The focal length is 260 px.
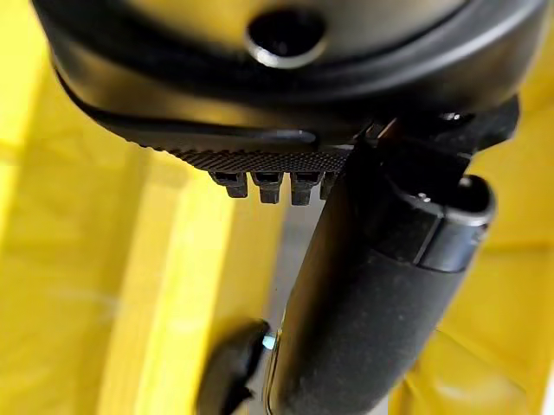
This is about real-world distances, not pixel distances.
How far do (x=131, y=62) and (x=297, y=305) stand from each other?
0.08 metres

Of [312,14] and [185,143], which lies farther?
[185,143]

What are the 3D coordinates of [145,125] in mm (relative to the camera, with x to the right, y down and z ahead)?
(-34, -22, 62)

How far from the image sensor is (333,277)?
7.2 cm

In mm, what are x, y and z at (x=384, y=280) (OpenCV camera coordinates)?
(23, 16, 65)

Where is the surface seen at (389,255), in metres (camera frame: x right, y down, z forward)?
(0.023, 0.009, 0.061)

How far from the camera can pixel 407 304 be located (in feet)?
0.21

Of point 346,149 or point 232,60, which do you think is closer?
point 232,60

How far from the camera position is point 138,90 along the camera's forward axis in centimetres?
5.3

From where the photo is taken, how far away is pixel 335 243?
7.0cm

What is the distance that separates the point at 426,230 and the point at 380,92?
29mm

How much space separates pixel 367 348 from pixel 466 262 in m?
0.04

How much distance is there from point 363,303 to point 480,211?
0.03 meters

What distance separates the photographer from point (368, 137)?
6.1 centimetres

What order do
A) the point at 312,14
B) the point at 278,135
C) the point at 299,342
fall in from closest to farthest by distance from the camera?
the point at 312,14, the point at 278,135, the point at 299,342

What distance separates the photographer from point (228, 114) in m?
0.06

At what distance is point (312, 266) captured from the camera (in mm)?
80

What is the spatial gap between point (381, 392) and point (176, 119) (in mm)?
97

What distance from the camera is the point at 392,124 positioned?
0.06 meters

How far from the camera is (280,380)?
0.09m

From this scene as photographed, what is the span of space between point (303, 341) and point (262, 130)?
2.51 inches

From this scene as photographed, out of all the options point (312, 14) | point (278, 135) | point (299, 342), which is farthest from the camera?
point (299, 342)
